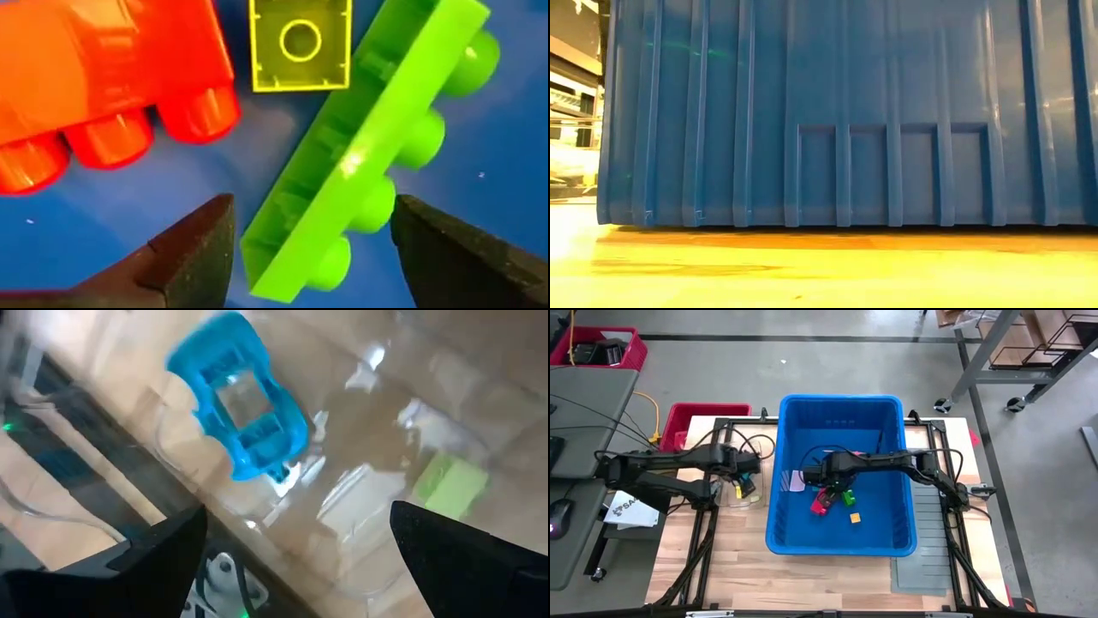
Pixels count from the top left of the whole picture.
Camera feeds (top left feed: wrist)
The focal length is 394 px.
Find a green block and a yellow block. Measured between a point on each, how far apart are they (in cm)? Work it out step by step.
Green block: pixel (371, 129), depth ~ 13.5 cm
Yellow block: pixel (301, 39), depth ~ 13.6 cm
Difference in the image plane ~ 3.9 cm
Depth difference = 13.6 - 13.5 = 0.1 cm
Straight-line distance = sqrt(difference in the image plane**2 + depth difference**2) = sqrt(3.9**2 + 0.1**2) = 3.9 cm
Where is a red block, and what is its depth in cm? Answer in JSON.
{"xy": [66, 67], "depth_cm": 12.0}
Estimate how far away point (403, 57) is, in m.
0.13
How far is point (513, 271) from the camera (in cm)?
6.3
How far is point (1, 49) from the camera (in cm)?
11.5
